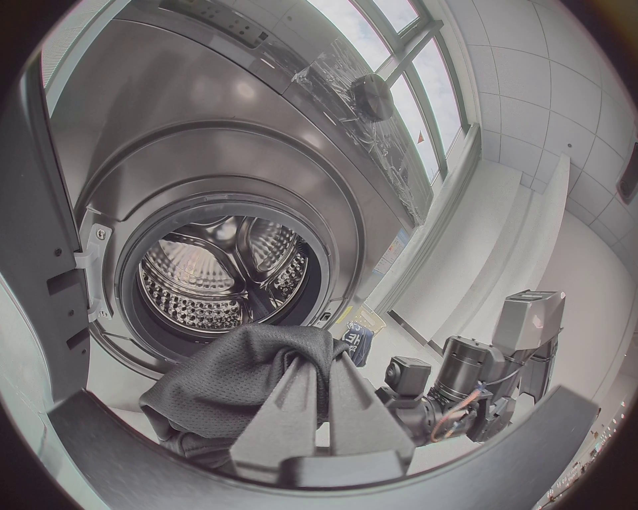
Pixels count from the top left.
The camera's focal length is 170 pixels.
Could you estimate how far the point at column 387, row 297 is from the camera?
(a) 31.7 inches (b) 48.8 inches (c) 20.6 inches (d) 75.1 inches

d

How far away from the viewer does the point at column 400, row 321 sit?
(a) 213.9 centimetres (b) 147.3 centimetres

a

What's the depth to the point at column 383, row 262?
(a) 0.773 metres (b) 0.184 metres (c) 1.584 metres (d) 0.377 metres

d

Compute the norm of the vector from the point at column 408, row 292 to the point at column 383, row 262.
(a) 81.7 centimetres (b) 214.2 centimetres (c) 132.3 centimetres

b

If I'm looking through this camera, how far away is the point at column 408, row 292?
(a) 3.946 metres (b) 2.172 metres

b

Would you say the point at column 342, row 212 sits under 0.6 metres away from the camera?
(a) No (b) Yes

b

